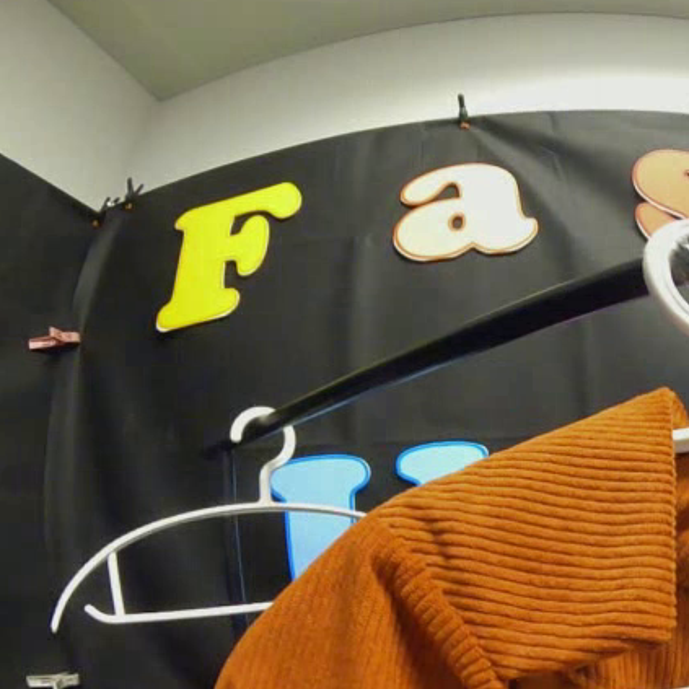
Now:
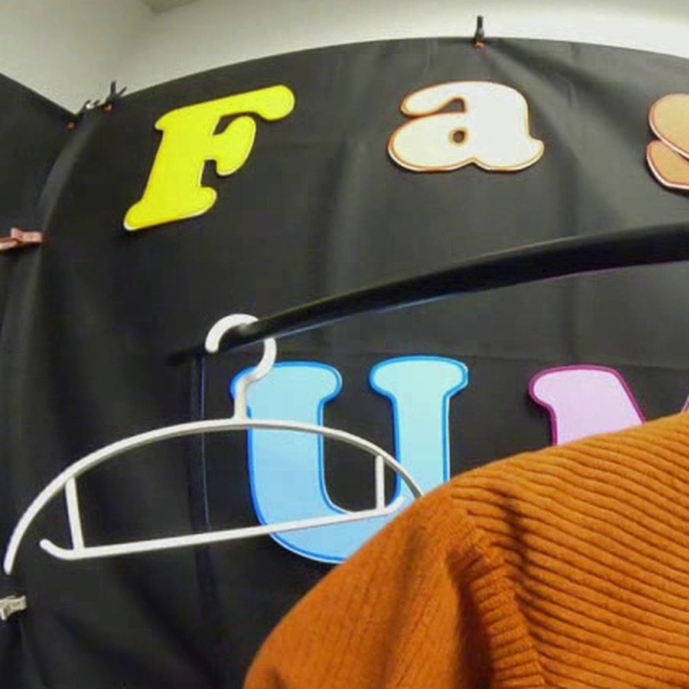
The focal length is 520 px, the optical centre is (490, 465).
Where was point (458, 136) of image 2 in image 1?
[456, 221]
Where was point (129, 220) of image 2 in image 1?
[161, 322]
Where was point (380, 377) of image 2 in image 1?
[406, 464]
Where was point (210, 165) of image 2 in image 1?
[231, 266]
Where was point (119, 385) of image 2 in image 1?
[161, 480]
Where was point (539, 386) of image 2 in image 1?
hidden
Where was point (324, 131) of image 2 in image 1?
[332, 226]
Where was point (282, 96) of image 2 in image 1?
[289, 193]
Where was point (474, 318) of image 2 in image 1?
[492, 401]
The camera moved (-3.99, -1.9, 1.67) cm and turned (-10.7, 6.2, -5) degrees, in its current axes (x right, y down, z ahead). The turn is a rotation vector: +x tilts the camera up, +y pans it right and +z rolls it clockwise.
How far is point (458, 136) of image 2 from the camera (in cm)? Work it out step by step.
Match in image 1: (456, 221)
Lens distortion: too large to triangulate
Depth by eye ~ 65.7 cm
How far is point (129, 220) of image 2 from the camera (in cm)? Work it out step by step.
Match in image 1: (161, 322)
Lens distortion: too large to triangulate
Depth by eye ~ 62.3 cm
